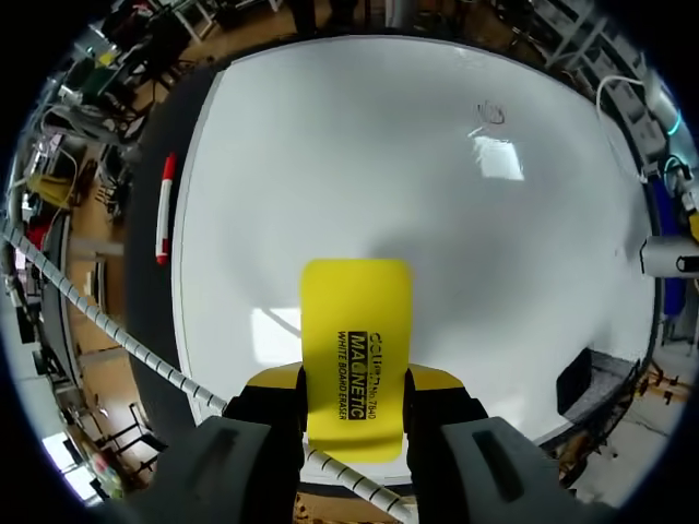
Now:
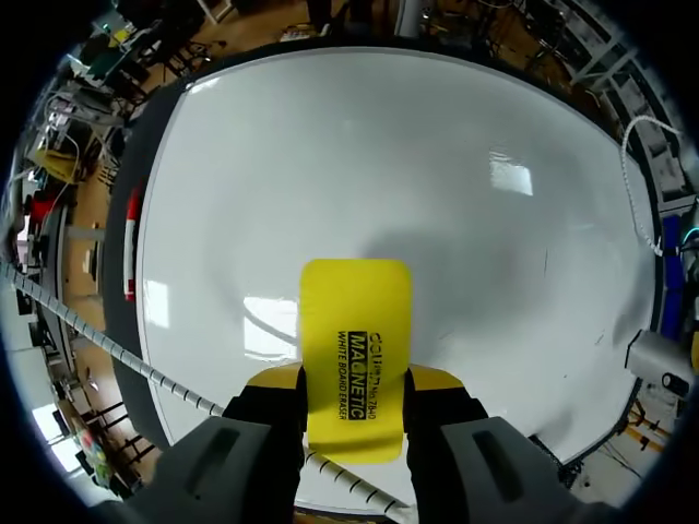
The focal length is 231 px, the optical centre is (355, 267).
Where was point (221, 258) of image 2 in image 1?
[292, 185]
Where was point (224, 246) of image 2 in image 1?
[296, 175]
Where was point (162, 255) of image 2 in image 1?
[213, 200]
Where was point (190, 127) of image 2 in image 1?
[237, 94]
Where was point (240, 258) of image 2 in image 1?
[316, 182]
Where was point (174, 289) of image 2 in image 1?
[229, 229]
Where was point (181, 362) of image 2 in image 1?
[233, 314]
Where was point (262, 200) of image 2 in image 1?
[333, 136]
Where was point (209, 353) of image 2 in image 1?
[274, 289]
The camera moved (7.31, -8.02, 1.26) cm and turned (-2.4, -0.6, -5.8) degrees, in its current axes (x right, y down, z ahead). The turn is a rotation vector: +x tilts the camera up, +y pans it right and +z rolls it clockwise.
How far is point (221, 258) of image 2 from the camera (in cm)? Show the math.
Match in image 1: (292, 185)
Lens distortion: too large to triangulate
Depth by eye ~ 18.2 cm
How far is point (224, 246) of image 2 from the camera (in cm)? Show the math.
Match in image 1: (296, 175)
Lens distortion: too large to triangulate
Depth by eye ~ 18.2 cm
